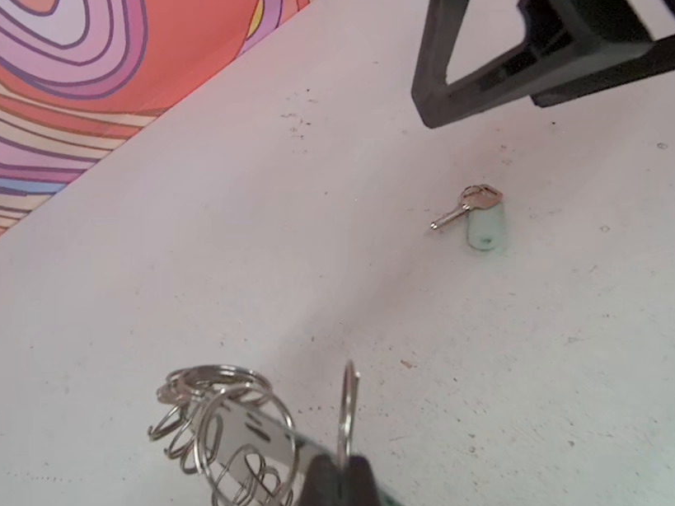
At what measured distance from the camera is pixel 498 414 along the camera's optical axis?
0.950ft

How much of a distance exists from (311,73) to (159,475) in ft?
1.245

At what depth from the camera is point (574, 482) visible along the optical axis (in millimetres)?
262

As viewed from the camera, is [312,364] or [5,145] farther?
[5,145]

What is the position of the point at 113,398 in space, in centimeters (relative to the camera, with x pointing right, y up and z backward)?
(-14.5, -8.5, -37.2)

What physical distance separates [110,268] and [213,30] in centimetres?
32.5

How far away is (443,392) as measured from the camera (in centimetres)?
30.5

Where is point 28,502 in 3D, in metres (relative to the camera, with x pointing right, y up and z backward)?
(-0.181, -0.134, -0.344)

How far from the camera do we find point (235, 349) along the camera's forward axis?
36.6cm

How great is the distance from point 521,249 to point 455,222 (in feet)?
0.159

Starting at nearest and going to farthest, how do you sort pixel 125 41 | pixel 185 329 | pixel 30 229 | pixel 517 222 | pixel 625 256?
pixel 625 256 < pixel 517 222 < pixel 185 329 < pixel 30 229 < pixel 125 41

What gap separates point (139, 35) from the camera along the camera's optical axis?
59.5 centimetres

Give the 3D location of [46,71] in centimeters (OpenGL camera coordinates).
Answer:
(-30.0, 17.7, -55.2)

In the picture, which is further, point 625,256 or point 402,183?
point 402,183

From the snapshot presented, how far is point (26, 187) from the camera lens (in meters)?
0.586

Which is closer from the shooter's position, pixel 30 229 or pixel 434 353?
pixel 434 353

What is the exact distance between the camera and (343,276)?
377 millimetres

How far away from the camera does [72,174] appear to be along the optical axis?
2.005 ft

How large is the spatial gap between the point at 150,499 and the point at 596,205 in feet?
1.008

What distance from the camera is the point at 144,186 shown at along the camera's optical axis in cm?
52.1

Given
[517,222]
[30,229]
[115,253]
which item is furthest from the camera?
[30,229]

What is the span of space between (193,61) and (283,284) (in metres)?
0.376

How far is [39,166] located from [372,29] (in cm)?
38.6
